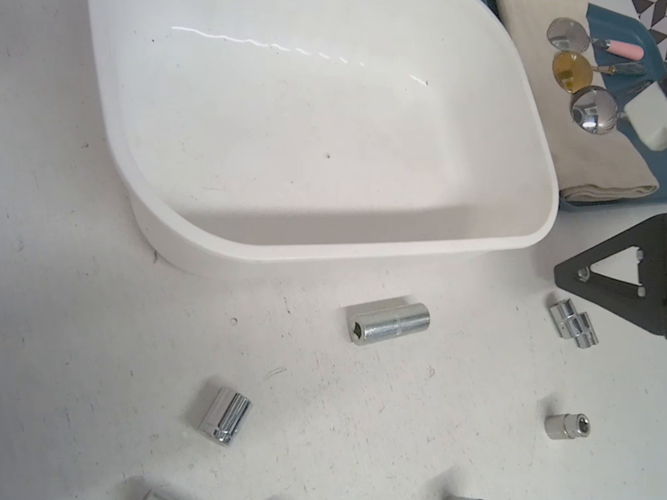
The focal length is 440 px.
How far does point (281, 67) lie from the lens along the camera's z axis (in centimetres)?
29.2

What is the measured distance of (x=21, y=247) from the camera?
0.19 meters

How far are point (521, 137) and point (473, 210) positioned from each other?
0.05 meters

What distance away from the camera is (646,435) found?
34.2cm

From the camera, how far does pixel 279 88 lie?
286 millimetres

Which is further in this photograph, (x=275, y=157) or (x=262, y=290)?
(x=275, y=157)

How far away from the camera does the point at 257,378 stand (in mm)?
218

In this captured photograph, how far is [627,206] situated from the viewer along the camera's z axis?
422 mm

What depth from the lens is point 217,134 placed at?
25.5cm

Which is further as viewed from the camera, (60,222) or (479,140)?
(479,140)

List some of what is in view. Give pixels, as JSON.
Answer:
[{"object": "box", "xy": [358, 248]}]

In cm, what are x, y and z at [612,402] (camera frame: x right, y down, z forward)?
(21.5, 11.1, 33.4)

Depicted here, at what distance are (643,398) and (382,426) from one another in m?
0.25

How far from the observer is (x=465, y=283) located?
30.1 cm

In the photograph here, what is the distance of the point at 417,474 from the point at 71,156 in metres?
0.24

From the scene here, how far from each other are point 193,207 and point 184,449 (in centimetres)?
11.2

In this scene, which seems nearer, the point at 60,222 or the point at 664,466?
the point at 60,222

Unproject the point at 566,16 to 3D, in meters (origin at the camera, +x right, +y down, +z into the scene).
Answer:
(0.235, -0.220, 0.461)
